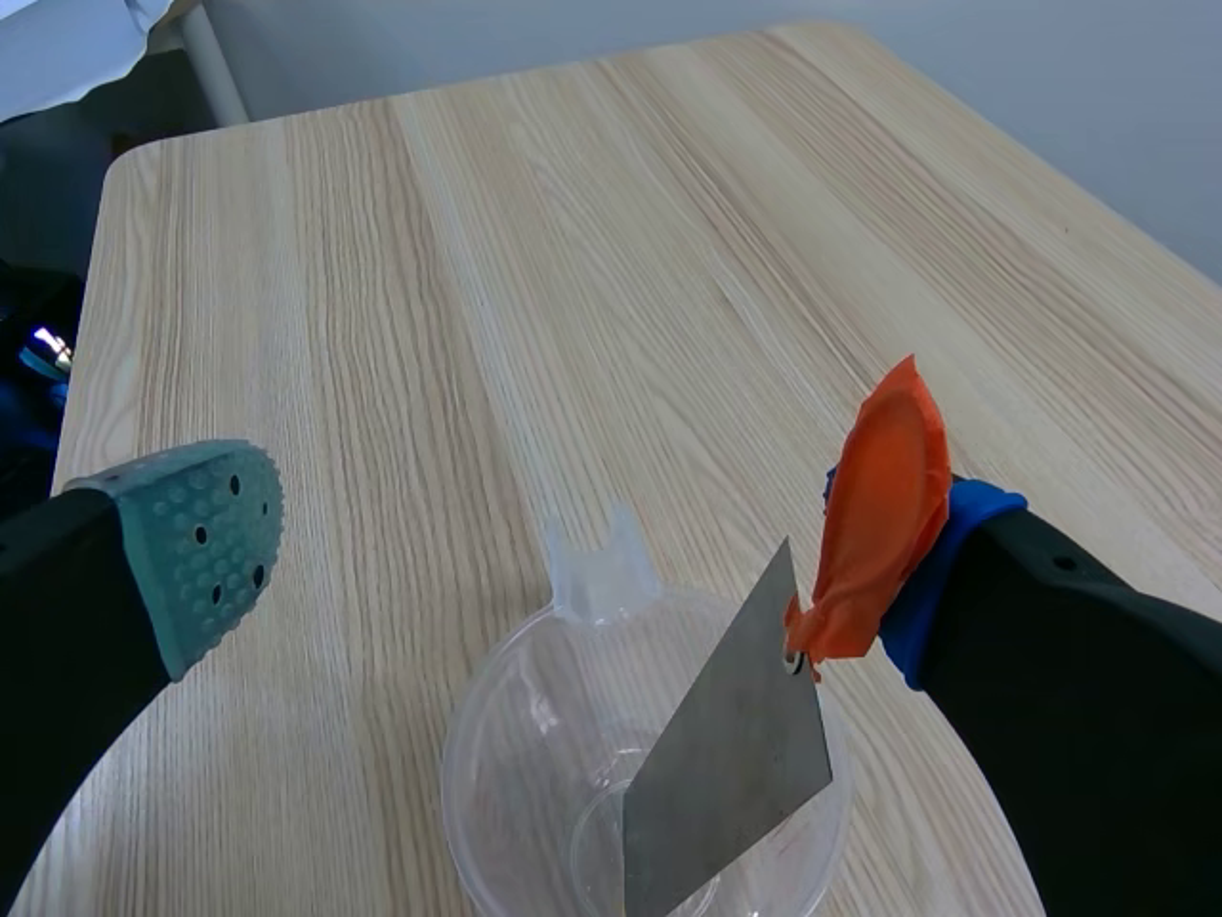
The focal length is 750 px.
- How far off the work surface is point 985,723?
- Its height is 179 mm.
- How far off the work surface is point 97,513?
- Its height is 201 mm.
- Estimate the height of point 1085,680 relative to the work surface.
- Its height is 197 mm.
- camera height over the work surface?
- It's 269 mm up.
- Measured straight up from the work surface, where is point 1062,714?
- It's 191 mm up.
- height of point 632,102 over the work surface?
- Its height is 0 mm.
